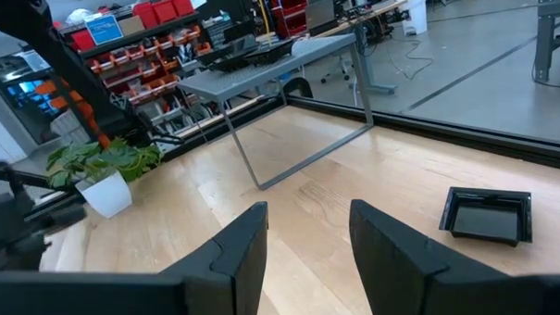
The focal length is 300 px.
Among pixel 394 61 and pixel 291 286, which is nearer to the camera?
pixel 291 286

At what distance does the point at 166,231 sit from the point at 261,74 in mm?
258

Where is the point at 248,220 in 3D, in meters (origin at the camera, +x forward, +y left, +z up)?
(0.085, 0.009, -0.018)

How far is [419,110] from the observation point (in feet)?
7.40

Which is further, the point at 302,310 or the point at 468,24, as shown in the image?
the point at 468,24

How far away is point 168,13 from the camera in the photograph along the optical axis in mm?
1931

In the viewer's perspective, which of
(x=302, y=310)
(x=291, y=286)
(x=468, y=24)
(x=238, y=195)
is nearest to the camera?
(x=302, y=310)

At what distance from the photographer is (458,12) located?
4.37m

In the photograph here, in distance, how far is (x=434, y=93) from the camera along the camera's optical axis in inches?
96.00

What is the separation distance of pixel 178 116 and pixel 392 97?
1.81 metres

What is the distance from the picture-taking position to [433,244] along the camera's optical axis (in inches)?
2.78

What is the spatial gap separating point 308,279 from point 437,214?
141 millimetres

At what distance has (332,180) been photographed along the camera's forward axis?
404 millimetres

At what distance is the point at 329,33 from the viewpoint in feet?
7.68

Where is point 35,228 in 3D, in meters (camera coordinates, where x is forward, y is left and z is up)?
(0.308, 0.257, -0.074)

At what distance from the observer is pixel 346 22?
2457mm

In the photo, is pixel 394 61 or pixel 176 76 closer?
pixel 176 76

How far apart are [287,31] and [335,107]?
10.980 feet

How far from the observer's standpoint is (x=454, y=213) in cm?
27.8

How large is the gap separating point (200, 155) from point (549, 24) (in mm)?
2460

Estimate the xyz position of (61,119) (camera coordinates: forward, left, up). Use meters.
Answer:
(2.320, 1.719, 0.295)

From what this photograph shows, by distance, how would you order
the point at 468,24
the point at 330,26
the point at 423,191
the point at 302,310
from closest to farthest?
the point at 302,310 < the point at 423,191 < the point at 330,26 < the point at 468,24

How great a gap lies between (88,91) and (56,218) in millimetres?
336
